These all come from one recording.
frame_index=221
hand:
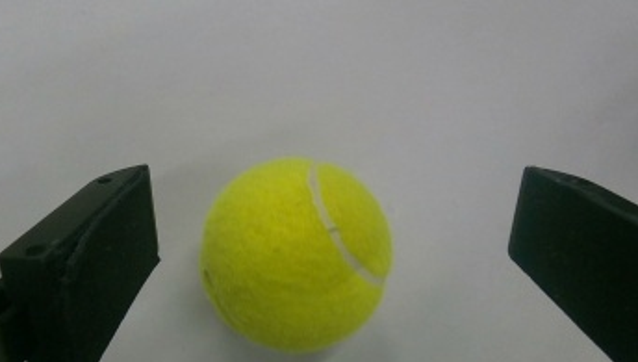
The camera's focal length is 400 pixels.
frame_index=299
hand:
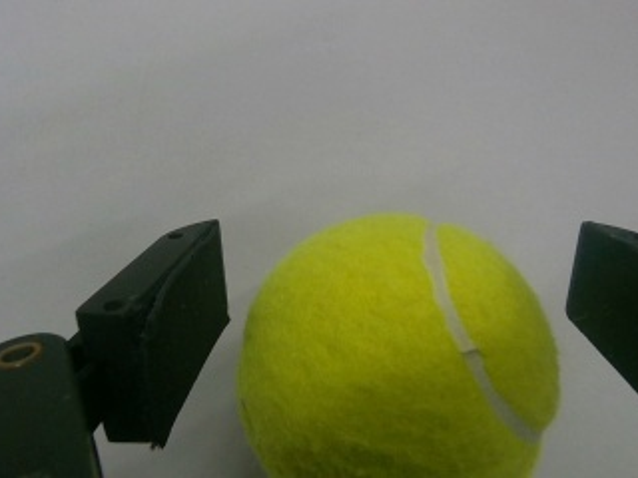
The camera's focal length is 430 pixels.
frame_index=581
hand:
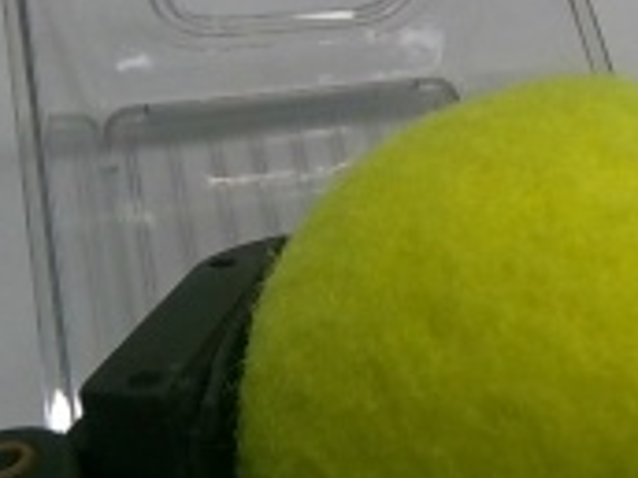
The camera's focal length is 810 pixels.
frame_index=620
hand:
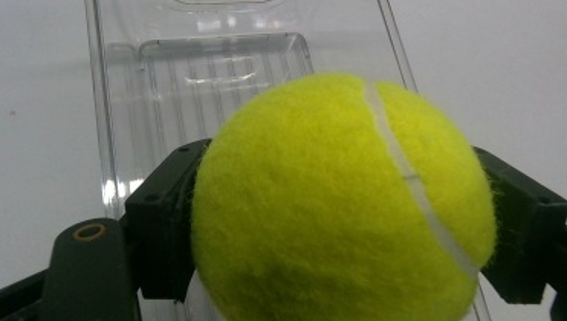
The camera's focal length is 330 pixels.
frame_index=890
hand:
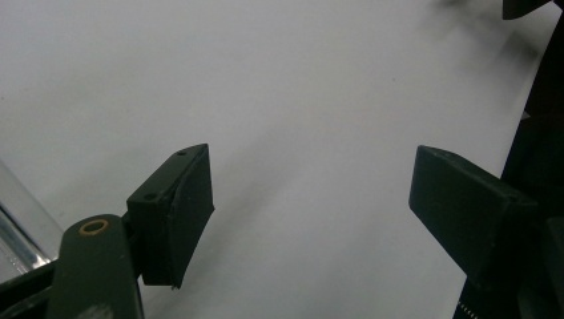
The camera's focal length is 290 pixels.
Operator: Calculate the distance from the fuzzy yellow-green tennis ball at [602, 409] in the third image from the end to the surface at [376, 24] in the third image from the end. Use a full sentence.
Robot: As the crow flies, the fuzzy yellow-green tennis ball at [602, 409] in the third image from the end to the surface at [376, 24] in the third image from the end is 0.203 m.
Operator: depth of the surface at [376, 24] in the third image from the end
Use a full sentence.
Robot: Looking through the camera, the surface at [376, 24] in the third image from the end is about 0.236 m away.
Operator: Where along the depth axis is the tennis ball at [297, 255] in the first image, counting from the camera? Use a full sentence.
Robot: The camera's distance to the tennis ball at [297, 255] in the first image comes out to 0.114 m.
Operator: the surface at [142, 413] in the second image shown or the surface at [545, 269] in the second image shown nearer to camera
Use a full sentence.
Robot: Between the surface at [142, 413] in the second image shown and the surface at [545, 269] in the second image shown, the lens is nearest to the surface at [142, 413] in the second image shown.
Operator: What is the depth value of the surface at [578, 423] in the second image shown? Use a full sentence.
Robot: From the lens, the surface at [578, 423] in the second image shown is about 0.129 m away.
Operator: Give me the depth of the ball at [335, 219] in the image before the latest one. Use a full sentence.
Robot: As far as I can tell, the ball at [335, 219] in the image before the latest one is 0.049 m from the camera.
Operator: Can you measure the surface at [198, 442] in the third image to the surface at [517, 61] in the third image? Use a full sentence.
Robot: The Euclidean distance from the surface at [198, 442] in the third image to the surface at [517, 61] in the third image measures 0.190 m.
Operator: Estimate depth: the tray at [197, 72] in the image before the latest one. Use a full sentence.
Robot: The distance between the lens and the tray at [197, 72] in the image before the latest one is 0.180 m.
